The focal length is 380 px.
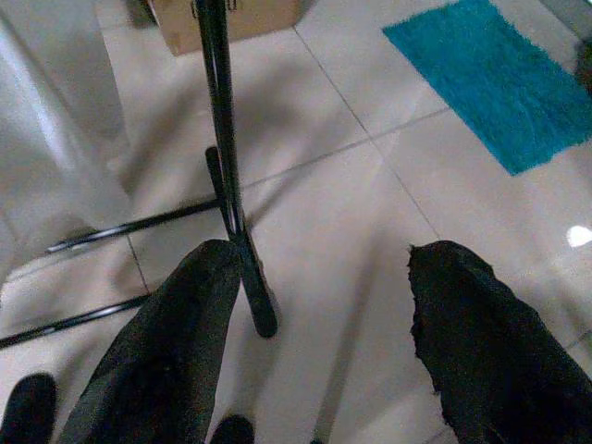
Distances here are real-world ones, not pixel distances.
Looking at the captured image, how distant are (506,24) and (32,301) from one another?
1250 millimetres

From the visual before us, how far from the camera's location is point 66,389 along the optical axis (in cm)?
59.2

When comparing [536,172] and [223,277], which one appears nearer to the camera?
[223,277]

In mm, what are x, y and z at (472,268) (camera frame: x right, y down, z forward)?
(38, 11, 81)

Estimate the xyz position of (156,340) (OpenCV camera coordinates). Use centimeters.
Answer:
(-2.3, 2.0, 6.2)

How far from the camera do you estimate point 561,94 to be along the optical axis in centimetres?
90.2

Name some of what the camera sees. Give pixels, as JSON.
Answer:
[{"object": "rack", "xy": [242, 267]}]

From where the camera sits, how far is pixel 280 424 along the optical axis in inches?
23.75

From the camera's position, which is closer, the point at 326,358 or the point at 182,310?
the point at 182,310

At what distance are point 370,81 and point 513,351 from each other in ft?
3.00

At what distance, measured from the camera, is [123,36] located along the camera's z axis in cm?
88.7

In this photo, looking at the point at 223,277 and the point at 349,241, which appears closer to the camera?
the point at 223,277

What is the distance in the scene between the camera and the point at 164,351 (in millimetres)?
61

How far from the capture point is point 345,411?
616mm

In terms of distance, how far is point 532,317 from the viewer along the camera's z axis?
2.69 inches

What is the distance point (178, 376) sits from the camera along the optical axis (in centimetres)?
6.0

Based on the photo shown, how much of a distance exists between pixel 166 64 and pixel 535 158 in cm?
86.7

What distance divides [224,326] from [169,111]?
816mm
